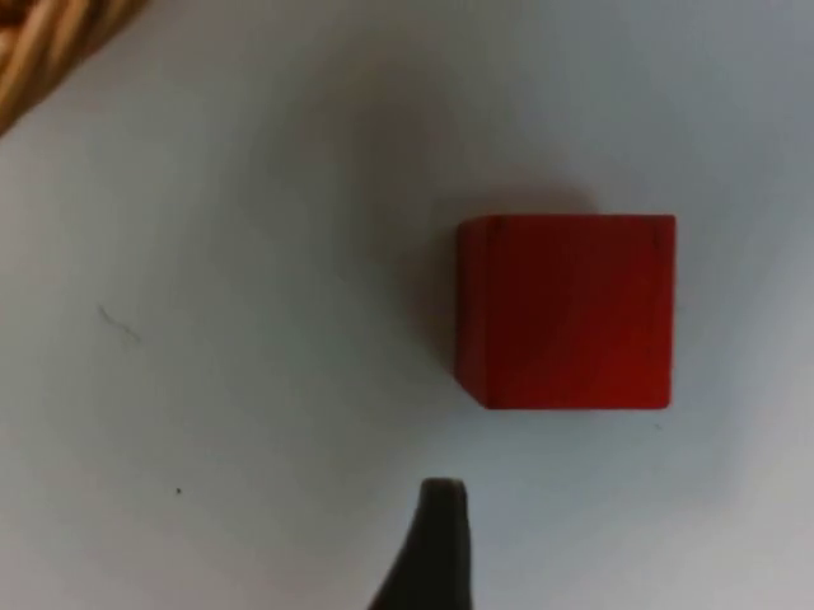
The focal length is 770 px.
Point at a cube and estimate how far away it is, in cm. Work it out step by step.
Pixel: (566, 313)
Edges: (565, 215), (565, 408)
Apparent span = 408 - 215 = 193 px
Physical span ≈ 4.7 cm
Distance = focal length * physical span / apparent span = 770 * 4.7 / 193 = 18.8 cm
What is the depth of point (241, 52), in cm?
22.8
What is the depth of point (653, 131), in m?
0.239
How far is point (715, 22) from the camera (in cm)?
23.9
